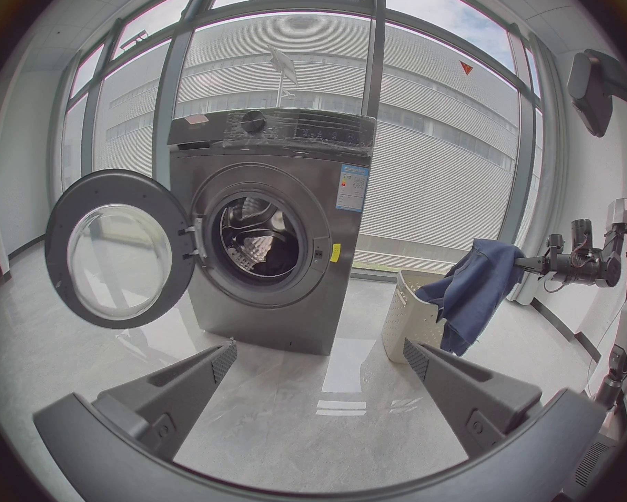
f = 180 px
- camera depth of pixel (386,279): 131.4 cm.
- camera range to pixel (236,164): 41.7 cm.
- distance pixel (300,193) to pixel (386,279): 111.7 cm.
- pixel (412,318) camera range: 56.7 cm.
